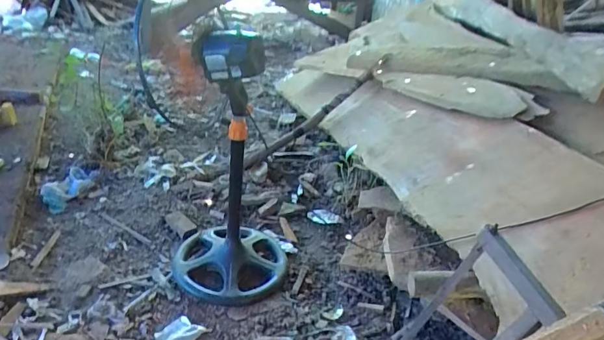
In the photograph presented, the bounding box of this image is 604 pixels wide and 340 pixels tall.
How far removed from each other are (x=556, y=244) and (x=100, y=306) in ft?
4.314

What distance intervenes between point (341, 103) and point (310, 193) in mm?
710

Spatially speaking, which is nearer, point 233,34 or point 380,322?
point 233,34

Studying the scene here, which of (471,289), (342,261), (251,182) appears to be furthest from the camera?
(251,182)

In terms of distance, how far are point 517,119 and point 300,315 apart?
1063 millimetres

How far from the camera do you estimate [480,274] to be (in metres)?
1.162

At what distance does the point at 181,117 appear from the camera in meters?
2.868

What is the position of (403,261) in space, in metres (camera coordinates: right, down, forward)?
(0.342, 0.307, 1.485)

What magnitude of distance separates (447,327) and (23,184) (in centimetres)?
176.9

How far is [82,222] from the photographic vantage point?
5.708 ft

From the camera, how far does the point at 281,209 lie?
1.879 metres

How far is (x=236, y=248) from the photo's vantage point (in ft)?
5.033

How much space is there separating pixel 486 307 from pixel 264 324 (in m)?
0.647

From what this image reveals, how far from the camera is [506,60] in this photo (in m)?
2.067

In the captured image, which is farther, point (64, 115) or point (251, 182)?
point (64, 115)

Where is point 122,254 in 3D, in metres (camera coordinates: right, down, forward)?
(-0.648, 0.303, 1.594)

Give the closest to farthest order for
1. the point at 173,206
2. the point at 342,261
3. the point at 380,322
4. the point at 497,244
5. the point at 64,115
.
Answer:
1. the point at 497,244
2. the point at 380,322
3. the point at 342,261
4. the point at 173,206
5. the point at 64,115

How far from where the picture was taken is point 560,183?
4.070 ft

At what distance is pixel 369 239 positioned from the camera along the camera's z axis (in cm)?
165.4

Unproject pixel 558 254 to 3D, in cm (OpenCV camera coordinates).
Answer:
(64.6, 21.3, 111.2)

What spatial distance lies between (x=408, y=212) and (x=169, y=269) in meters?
0.853

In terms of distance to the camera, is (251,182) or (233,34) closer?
(233,34)

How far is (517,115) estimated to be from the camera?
164.5 cm
